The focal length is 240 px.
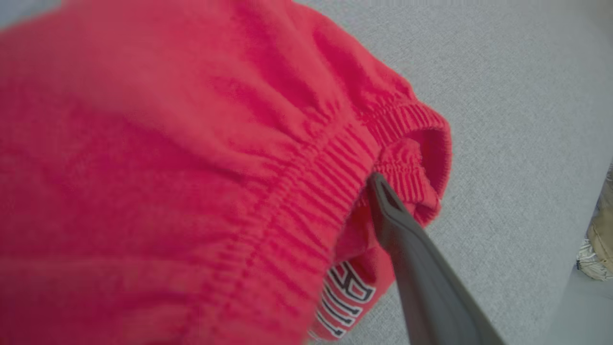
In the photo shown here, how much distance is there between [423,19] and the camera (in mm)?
206

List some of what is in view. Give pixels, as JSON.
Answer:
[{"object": "gathered elastic waistband", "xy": [335, 157]}]

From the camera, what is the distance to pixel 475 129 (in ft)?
0.588

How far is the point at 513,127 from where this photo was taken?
0.186 m

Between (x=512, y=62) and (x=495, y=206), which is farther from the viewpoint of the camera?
(x=512, y=62)

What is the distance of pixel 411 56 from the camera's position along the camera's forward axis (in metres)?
0.188

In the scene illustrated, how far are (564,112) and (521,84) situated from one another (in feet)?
0.168

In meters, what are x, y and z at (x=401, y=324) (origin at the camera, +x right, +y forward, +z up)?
(0.054, 0.135, -0.077)

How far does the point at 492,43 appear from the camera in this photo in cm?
21.2

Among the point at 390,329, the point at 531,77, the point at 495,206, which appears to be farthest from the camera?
the point at 531,77

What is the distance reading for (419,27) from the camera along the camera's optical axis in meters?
0.202

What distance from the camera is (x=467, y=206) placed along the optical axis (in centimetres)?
16.2

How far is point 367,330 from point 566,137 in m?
0.236

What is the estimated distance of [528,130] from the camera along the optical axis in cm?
18.8

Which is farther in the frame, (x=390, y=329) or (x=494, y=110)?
(x=494, y=110)

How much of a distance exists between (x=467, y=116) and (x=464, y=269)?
0.114 m

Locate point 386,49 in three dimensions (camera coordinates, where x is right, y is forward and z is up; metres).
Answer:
(0.063, 0.186, 0.112)

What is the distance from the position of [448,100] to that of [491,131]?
0.041m
